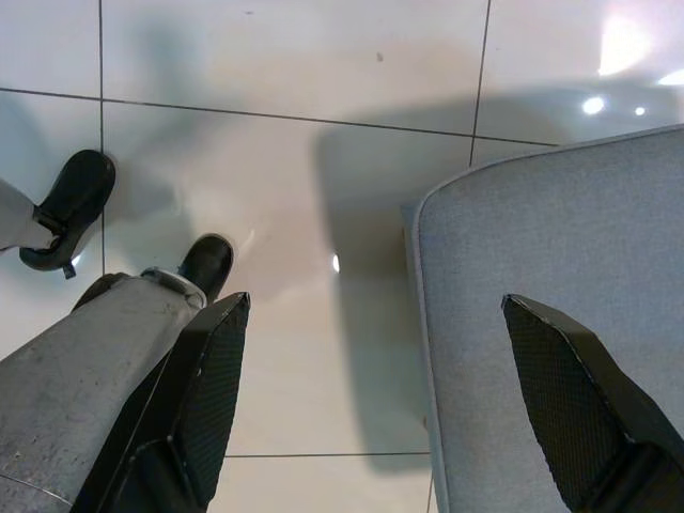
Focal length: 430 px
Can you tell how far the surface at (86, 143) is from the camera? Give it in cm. approx. 59.5 cm
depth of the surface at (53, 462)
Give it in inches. approx. 5.0 in
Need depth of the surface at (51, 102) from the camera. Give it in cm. approx. 58.2 cm
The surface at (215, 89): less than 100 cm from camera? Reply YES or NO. YES
